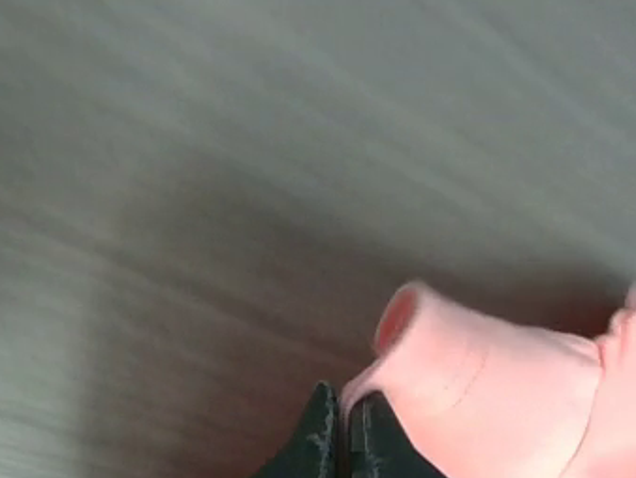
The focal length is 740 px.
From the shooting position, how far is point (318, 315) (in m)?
0.307

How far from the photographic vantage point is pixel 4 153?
255 millimetres

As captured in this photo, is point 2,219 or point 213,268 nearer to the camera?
point 2,219

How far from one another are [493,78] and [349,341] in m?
0.132

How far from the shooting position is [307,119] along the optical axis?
0.295 metres

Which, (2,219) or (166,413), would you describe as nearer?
(2,219)

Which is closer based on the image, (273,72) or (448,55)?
(273,72)

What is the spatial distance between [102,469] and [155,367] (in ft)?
0.143

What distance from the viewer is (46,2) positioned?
0.255 meters

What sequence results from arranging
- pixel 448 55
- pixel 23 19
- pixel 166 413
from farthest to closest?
pixel 448 55 > pixel 166 413 > pixel 23 19

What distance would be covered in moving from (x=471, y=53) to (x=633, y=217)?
0.127 m

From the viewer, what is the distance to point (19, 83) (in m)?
0.254

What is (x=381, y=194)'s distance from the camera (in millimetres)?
312

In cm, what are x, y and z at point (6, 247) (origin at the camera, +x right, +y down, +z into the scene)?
(-10.5, 0.3, 25.8)

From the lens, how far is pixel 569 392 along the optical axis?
313 mm

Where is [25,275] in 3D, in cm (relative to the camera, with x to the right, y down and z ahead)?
(-10.1, 1.3, 26.1)

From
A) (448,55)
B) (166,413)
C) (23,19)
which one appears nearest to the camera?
(23,19)

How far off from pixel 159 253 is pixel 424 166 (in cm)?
11.7

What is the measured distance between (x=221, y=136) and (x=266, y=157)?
1.9 cm

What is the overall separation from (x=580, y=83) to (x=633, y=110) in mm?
37

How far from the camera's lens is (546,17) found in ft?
1.097

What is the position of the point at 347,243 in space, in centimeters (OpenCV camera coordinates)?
(1.2, 0.2, 30.8)

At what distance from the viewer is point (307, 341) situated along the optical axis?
12.07 inches
